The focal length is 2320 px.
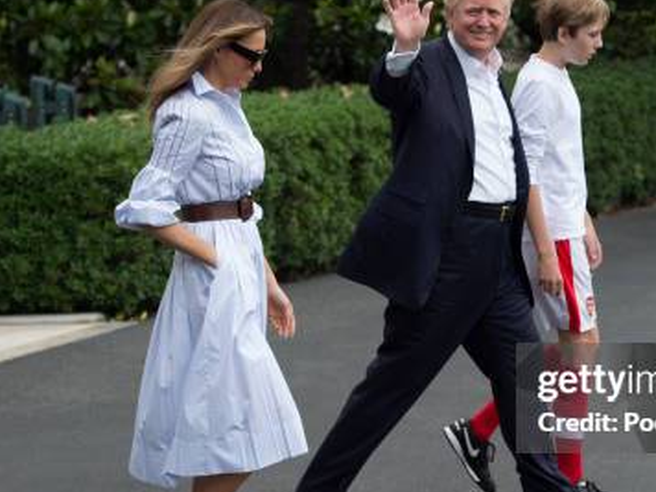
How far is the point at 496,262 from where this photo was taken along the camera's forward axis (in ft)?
23.4

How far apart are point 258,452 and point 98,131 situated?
22.9 ft

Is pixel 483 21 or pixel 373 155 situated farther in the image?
pixel 373 155

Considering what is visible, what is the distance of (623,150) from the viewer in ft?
59.3

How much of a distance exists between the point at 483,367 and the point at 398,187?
70 centimetres

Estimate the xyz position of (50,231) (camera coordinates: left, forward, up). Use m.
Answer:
(1.49, 12.60, 0.08)

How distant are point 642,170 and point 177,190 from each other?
1220cm

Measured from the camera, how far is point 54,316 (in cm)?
1253

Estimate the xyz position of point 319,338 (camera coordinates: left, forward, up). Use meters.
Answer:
(0.04, 11.79, -0.47)

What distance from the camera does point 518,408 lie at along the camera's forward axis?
23.8ft

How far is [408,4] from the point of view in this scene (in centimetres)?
665

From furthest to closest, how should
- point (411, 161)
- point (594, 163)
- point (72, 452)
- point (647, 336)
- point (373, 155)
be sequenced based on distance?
point (594, 163)
point (373, 155)
point (647, 336)
point (72, 452)
point (411, 161)

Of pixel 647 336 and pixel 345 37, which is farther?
pixel 345 37

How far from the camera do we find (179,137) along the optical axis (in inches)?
256

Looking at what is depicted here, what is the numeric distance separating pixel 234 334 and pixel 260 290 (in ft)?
0.64

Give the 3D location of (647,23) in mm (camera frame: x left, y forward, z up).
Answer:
(-2805, 20341, 1958)

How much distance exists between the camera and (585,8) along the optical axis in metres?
7.64

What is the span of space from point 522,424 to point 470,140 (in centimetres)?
93

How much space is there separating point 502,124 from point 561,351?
92 centimetres

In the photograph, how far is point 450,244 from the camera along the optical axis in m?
7.08

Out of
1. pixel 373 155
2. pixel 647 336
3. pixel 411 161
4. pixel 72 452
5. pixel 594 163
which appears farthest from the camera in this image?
pixel 594 163

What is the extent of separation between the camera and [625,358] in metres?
10.9

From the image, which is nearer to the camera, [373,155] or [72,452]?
[72,452]
